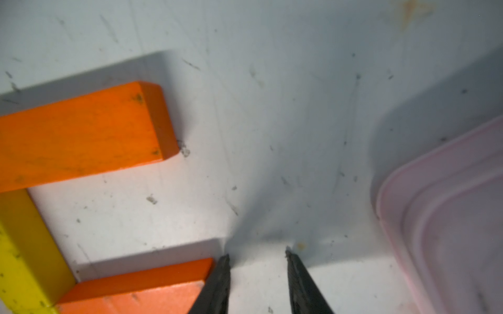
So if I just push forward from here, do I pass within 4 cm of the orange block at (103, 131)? No
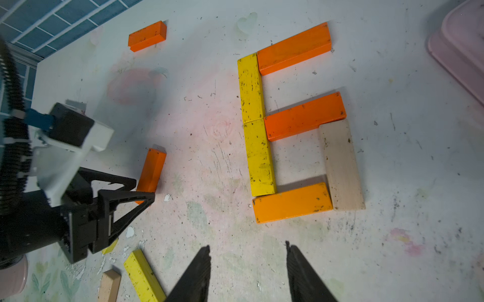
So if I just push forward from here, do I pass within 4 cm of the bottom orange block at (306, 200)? No
